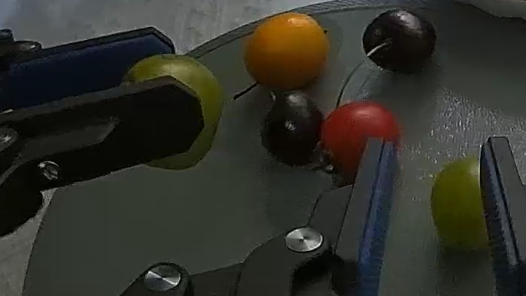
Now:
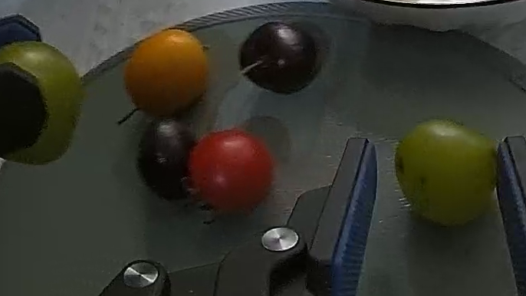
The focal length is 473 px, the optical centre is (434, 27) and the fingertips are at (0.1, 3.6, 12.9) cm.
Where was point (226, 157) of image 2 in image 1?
[359, 124]
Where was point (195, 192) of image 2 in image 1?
[331, 155]
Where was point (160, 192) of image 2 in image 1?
[284, 160]
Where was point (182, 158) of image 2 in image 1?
[313, 126]
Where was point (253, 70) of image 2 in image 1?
[376, 51]
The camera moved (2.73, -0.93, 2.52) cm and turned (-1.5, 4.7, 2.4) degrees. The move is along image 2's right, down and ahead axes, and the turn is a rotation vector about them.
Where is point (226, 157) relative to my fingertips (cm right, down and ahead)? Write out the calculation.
In image 1: (359, 124)
Lens distortion: too large to triangulate
Estimated depth ~ 12.8 cm
Right of the camera ~ -6.2 cm
Down from the camera ~ 3.9 cm
Offset = (right, down, depth) - fingertips = (-6.2, 3.9, 12.8) - (0.1, 3.6, 12.9) = (-6.3, 0.3, -0.1) cm
If I closed now, would that point be between the fingertips? no
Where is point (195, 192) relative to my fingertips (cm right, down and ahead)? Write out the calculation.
In image 1: (331, 155)
Lens distortion: too large to triangulate
Estimated depth ~ 12.5 cm
Right of the camera ~ -7.3 cm
Down from the camera ~ 5.1 cm
Offset = (right, down, depth) - fingertips = (-7.3, 5.1, 12.5) - (0.1, 3.6, 12.9) = (-7.4, 1.5, -0.4) cm
If I closed now, would that point be between the fingertips? no
